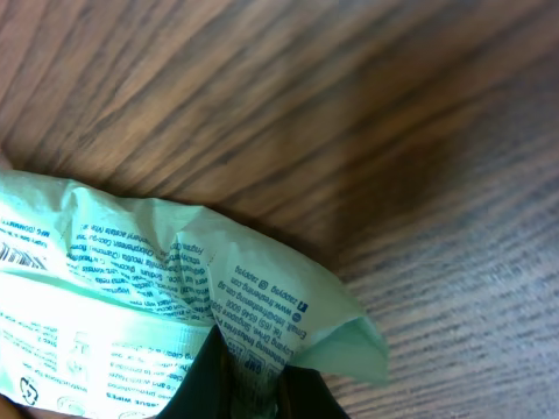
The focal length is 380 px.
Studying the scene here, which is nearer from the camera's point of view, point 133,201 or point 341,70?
point 341,70

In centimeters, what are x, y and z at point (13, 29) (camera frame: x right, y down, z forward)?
(-7.1, -4.8, 9.5)

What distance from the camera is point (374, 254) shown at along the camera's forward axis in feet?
0.31

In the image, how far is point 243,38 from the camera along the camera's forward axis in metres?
0.08

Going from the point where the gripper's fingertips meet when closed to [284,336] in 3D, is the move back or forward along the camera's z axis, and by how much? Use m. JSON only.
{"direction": "back", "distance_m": 0.018}

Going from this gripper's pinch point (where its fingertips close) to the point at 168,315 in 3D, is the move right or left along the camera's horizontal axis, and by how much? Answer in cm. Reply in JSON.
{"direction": "left", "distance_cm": 2.5}

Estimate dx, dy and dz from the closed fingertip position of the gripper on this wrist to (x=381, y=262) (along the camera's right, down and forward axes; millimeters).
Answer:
(30, -21, 0)

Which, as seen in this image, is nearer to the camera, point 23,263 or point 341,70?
point 341,70

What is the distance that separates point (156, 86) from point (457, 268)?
8.5 cm

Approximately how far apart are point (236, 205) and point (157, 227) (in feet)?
0.07

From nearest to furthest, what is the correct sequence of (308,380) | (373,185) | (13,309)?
(308,380), (373,185), (13,309)

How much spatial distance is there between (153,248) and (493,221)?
0.261ft

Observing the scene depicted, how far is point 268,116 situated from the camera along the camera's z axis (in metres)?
0.09

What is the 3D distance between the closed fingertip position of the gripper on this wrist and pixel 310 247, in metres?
0.03

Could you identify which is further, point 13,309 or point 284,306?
point 13,309

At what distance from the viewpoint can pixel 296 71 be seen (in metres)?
0.08

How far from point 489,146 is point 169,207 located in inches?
3.07

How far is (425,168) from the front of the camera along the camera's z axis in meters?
0.08

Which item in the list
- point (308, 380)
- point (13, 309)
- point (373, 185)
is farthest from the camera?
point (13, 309)

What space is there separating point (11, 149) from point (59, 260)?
4.2 centimetres

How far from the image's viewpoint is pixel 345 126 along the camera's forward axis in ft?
0.28

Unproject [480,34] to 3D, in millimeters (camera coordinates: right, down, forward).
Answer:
(38, -33, 72)

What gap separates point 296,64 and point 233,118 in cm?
1.9

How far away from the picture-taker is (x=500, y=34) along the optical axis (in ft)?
0.23

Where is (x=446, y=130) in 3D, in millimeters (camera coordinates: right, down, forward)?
(35, -16, 80)

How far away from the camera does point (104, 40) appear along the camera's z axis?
0.09 metres

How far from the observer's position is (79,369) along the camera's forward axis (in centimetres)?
11.3
